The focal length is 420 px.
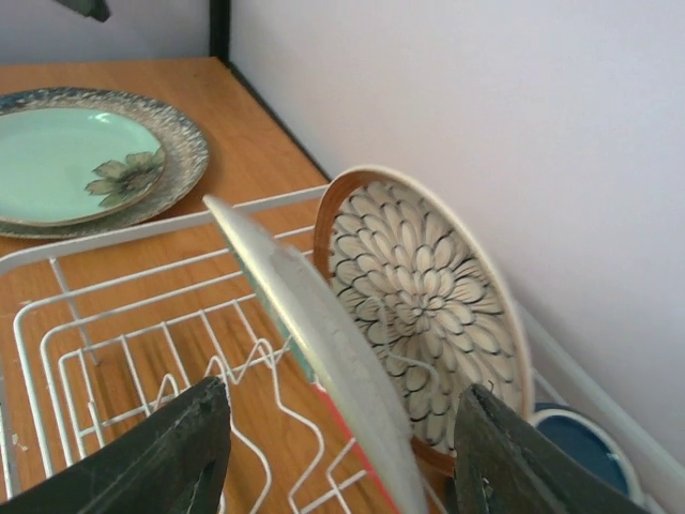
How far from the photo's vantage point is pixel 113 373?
319 mm

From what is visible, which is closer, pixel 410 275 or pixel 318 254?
pixel 410 275

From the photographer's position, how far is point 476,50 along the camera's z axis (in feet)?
1.100

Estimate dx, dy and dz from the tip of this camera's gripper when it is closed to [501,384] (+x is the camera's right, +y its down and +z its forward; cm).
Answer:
(8.8, 4.0, 13.8)

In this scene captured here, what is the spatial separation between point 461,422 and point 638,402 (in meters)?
0.292

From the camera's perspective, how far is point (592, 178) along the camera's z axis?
288mm

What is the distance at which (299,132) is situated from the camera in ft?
2.003

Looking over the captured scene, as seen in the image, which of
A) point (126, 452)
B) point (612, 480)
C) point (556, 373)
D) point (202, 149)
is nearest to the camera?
point (126, 452)

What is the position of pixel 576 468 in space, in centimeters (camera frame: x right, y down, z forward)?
(3.3, 3.0, 5.9)

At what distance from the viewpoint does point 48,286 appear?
35.7 centimetres

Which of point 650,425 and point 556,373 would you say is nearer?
point 650,425

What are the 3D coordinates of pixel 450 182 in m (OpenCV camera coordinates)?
(0.102, -0.069, 0.397)

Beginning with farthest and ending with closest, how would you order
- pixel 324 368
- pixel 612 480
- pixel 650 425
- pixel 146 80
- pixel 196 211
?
pixel 146 80
pixel 196 211
pixel 650 425
pixel 612 480
pixel 324 368

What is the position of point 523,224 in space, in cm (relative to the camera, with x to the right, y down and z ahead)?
(14.9, -2.5, 34.3)

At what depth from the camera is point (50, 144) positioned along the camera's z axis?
1.482 ft

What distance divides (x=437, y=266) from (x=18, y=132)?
18.67 inches

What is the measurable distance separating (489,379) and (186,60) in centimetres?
68.5

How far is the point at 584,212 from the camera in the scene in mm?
299

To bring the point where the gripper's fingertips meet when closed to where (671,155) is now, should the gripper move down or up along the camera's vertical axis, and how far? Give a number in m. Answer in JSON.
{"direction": "up", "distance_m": 0.092}

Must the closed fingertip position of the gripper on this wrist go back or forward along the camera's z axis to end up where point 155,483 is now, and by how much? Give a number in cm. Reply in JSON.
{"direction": "back", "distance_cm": 3.4}

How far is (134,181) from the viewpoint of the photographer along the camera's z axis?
44.1 cm

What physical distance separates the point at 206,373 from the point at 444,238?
8.56 inches

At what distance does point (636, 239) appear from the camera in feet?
0.903

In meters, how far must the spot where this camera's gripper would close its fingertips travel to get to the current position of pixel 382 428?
0.058

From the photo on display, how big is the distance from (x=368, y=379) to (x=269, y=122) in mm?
524

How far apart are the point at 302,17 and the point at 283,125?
0.155 meters
